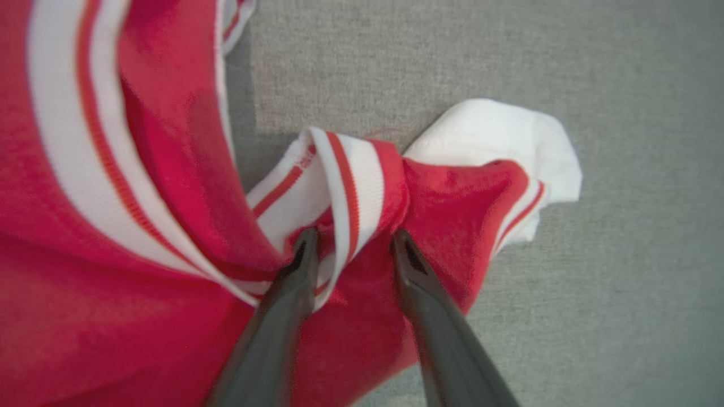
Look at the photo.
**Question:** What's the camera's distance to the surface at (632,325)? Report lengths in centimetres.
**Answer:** Looks like 14.3 centimetres.

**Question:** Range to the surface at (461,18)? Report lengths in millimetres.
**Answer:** Roughly 117 millimetres from the viewpoint.

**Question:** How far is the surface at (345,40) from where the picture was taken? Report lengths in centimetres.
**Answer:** 10.8 centimetres from the camera.

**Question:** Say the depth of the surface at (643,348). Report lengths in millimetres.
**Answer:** Maybe 148 millimetres.

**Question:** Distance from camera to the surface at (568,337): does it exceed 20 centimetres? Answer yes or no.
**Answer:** no

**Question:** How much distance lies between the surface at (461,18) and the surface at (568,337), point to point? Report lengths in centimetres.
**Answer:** It's about 16.0 centimetres.

